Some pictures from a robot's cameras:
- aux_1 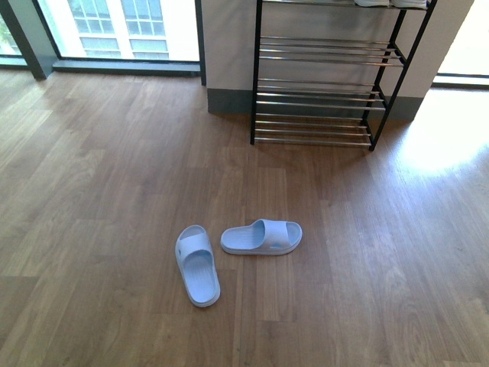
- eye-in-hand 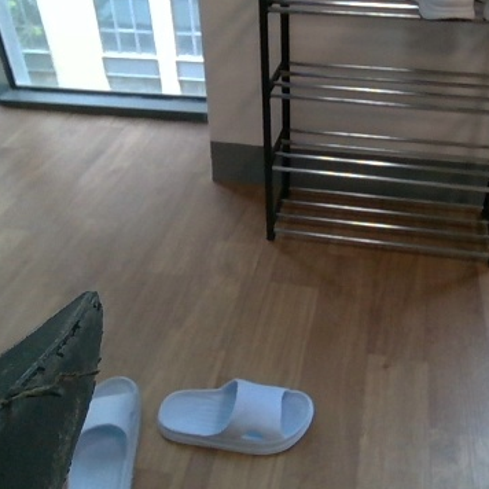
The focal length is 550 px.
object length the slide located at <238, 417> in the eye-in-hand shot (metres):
0.220
